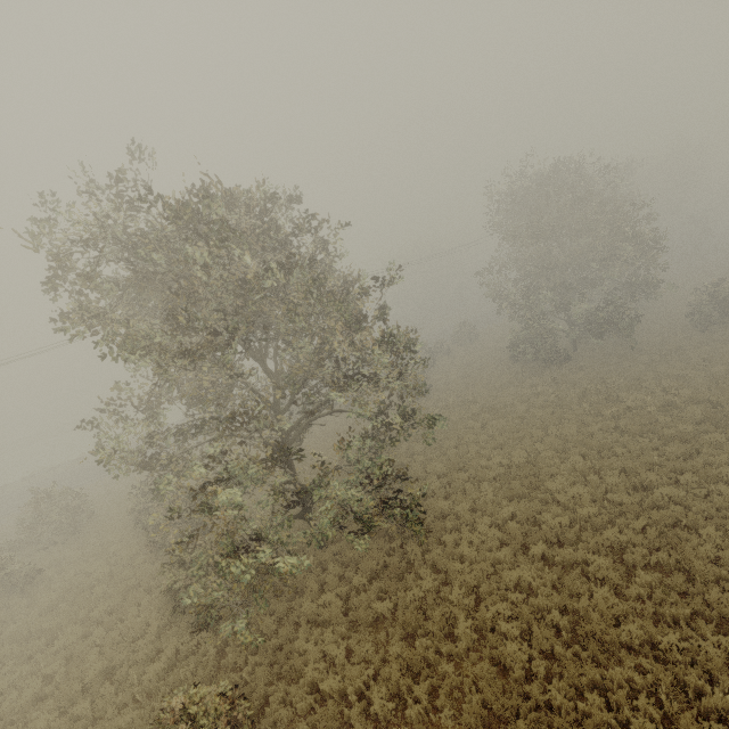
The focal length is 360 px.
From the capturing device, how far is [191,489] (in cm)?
883

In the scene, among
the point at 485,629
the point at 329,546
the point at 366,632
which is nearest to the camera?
the point at 485,629

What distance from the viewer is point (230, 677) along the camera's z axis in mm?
10203

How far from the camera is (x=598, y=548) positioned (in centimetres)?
1123

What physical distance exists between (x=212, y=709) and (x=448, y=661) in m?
5.68

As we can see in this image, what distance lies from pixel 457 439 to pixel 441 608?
10.4 meters

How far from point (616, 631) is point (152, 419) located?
15.3 m

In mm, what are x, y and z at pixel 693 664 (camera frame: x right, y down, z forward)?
(7255, 6626, 8047)

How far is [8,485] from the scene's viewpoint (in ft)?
111

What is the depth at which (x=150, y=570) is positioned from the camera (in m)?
16.2

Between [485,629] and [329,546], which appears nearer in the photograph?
[485,629]

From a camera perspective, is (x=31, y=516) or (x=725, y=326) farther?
(x=725, y=326)

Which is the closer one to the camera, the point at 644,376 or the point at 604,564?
the point at 604,564

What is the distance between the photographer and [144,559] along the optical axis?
1705cm

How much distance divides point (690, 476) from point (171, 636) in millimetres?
18783

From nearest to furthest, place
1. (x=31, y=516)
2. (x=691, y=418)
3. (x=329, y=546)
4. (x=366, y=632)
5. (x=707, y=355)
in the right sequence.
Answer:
(x=366, y=632) < (x=329, y=546) < (x=691, y=418) < (x=31, y=516) < (x=707, y=355)

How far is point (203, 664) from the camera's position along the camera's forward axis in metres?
11.1

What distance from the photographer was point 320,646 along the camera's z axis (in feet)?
34.6

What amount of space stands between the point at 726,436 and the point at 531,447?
713cm

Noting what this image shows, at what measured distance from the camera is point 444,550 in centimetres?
1303
